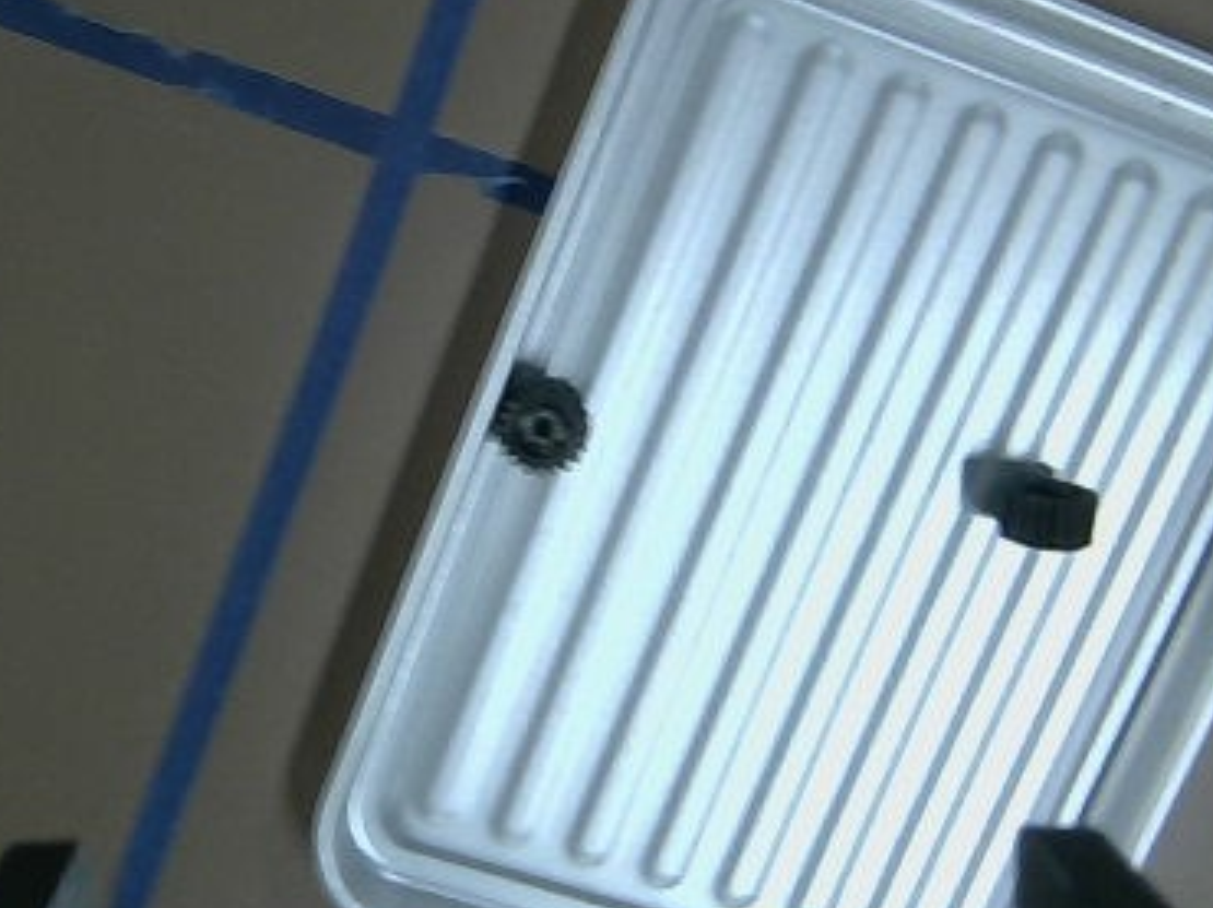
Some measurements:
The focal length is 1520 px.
Quick check: width of the dark toothed gear in inches? Answer: It's about 0.9 inches across.
What distance is the dark toothed gear from the camera at in inches? Answer: Estimated at 13.6 inches.
need distance the dark toothed gear located at (542, 421) to the ribbed metal tray located at (719, 716)
(in inches) Answer: Straight line: 3.6 inches.
